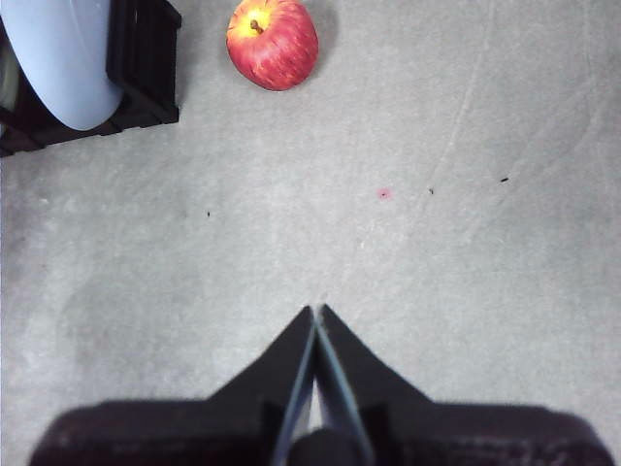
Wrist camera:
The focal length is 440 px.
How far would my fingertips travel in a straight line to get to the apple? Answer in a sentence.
The distance from the fingertips to the apple is 27.8 centimetres.
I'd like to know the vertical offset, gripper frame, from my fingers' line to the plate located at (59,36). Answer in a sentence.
The up/down offset of the plate located at (59,36) from the tool axis, in the gripper frame, is 8.9 centimetres up.
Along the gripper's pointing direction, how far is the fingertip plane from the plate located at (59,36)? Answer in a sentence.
Along where the gripper points, the separation between its tips and the plate located at (59,36) is 21.4 centimetres.
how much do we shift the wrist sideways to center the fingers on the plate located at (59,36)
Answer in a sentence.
The TCP must translate sideways to align with the plate located at (59,36), by 17.7 centimetres left.
